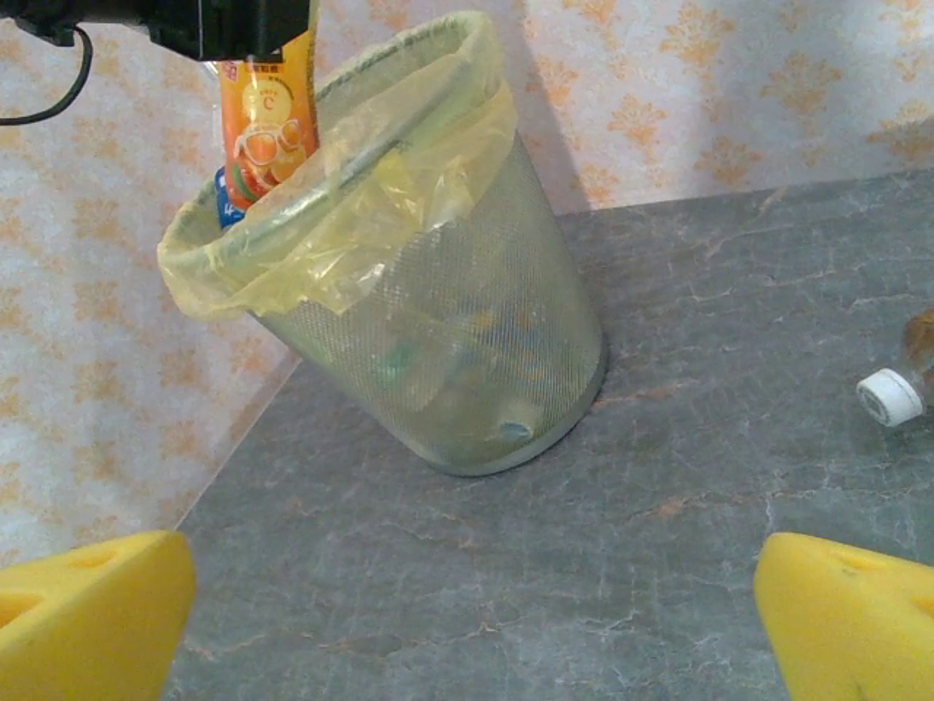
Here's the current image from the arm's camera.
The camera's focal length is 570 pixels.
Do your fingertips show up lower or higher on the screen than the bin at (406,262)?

Lower

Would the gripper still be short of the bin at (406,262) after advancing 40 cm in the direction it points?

No

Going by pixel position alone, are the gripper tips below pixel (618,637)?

No

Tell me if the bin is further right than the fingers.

No

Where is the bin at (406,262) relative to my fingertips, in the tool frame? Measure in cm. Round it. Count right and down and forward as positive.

-4, 2, 22

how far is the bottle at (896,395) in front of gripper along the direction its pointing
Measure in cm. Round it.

20

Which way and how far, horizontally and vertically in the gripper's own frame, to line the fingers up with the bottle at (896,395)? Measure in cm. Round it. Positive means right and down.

24, 9

